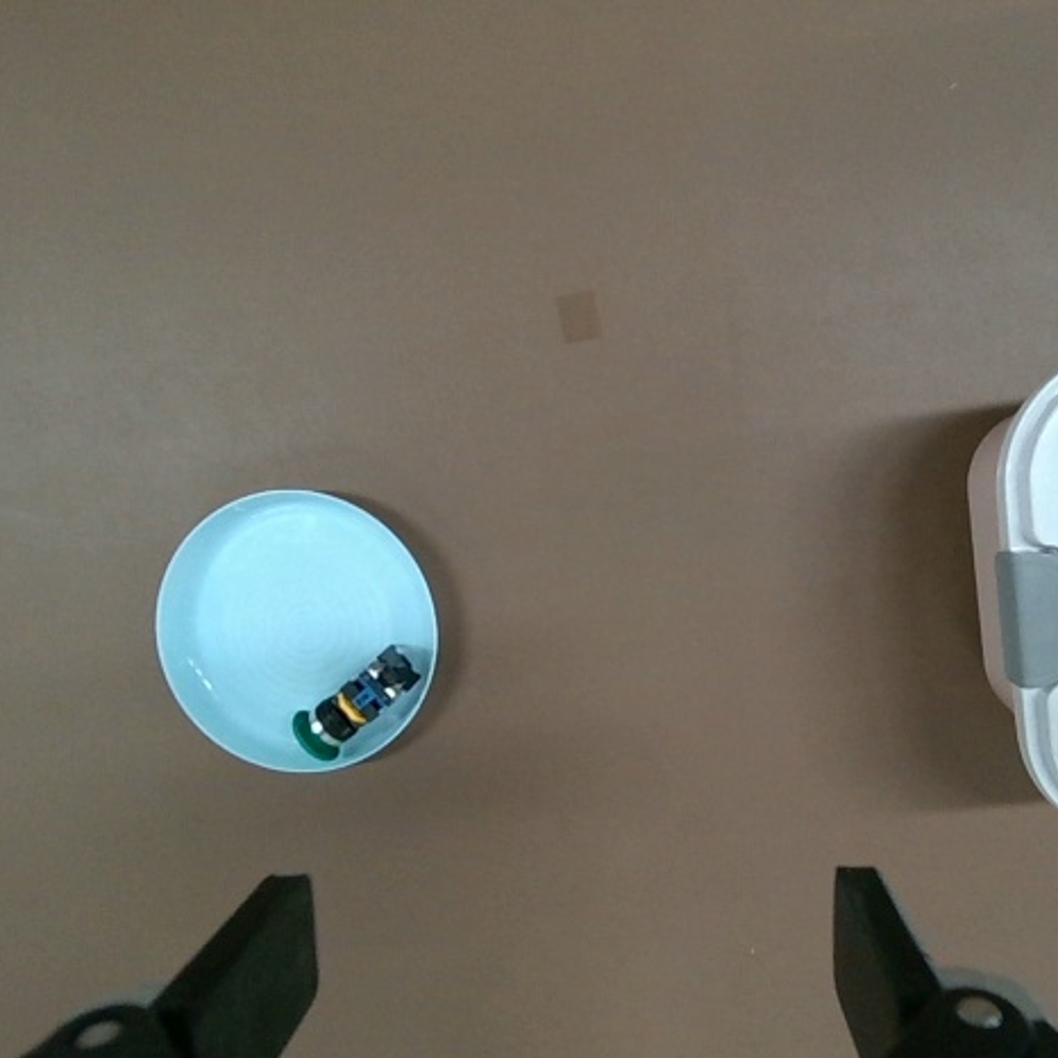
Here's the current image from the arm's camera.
The z-distance from the camera to the blue plate is 58 centimetres.
In reality, the blue plate is 18 centimetres wide.
